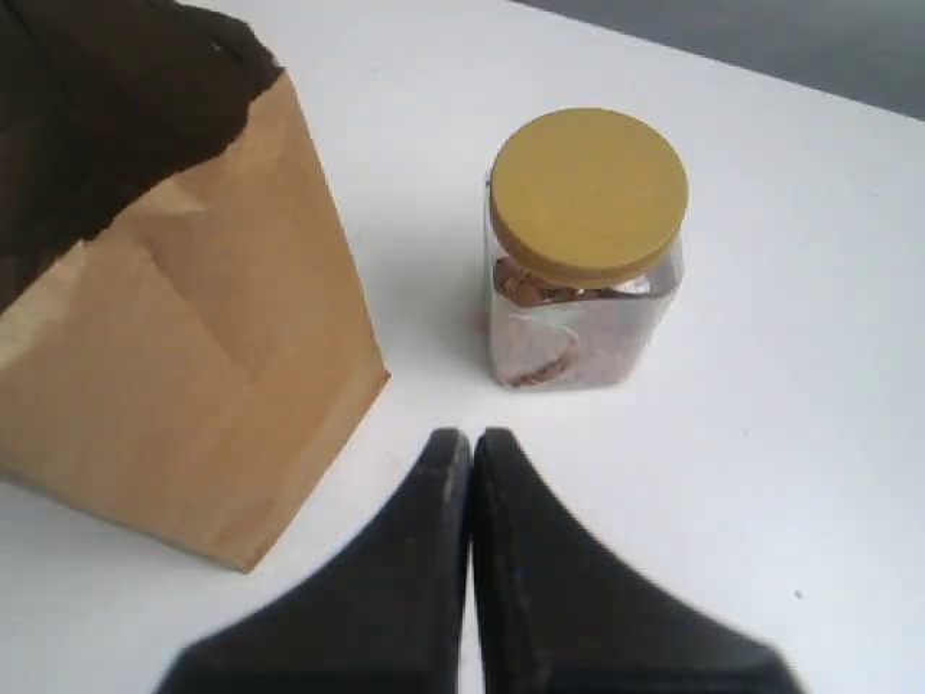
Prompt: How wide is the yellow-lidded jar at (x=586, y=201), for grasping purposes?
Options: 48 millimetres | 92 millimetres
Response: 92 millimetres

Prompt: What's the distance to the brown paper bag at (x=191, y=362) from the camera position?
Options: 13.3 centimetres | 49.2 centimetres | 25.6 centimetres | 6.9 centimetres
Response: 25.6 centimetres

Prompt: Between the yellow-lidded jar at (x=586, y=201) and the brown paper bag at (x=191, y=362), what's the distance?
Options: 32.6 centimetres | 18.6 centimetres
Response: 18.6 centimetres

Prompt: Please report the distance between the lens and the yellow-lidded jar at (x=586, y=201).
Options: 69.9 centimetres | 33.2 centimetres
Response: 33.2 centimetres

